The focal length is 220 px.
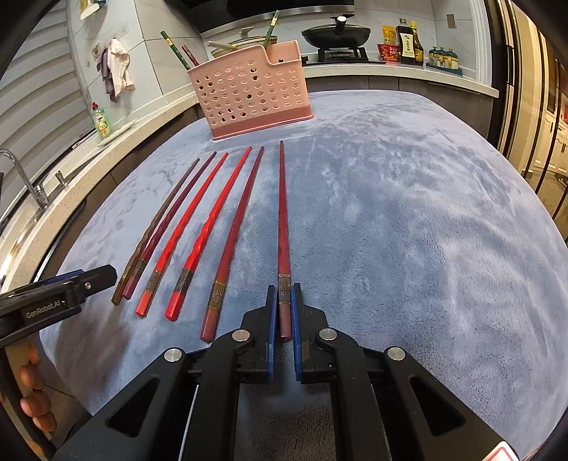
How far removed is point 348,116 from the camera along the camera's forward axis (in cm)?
30.5

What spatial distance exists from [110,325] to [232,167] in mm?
217

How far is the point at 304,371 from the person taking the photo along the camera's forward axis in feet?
0.21

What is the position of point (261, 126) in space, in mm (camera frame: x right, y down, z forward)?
(-40, -187, 333)

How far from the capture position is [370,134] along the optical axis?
0.24 m

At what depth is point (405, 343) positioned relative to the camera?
8.9 cm

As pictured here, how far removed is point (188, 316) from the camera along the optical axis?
12.8cm

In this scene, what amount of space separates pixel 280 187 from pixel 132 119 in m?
1.04

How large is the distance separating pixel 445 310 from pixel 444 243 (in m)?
0.05

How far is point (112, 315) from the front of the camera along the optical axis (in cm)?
13.9

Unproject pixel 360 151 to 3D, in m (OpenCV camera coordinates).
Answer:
(0.081, -0.095, 0.217)

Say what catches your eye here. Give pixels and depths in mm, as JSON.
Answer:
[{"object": "dark red chopstick", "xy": [283, 227], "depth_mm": 162}, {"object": "blue-grey cloth", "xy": [408, 219], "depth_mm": 140}, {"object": "pink perforated holder", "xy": [248, 95], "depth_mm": 297}]

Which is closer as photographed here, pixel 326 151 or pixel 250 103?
pixel 326 151

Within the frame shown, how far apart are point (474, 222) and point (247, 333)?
0.17m

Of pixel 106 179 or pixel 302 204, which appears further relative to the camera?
pixel 106 179

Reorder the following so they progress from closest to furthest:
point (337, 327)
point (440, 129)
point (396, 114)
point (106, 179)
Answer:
point (337, 327) < point (440, 129) < point (396, 114) < point (106, 179)

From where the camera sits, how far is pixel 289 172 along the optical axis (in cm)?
21.5

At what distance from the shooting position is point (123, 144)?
0.41 metres
